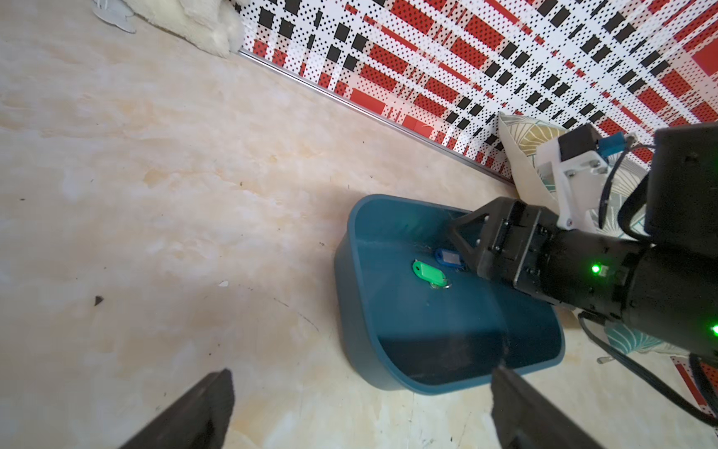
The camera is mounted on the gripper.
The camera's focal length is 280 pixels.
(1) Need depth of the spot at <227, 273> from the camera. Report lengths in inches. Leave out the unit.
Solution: 9.2
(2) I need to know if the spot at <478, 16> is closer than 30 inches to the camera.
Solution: yes
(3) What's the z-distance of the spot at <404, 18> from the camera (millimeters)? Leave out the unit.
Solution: 431
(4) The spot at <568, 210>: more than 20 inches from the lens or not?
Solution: no
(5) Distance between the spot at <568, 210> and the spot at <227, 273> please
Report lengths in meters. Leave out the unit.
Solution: 0.294
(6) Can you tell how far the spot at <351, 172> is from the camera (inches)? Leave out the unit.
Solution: 14.9
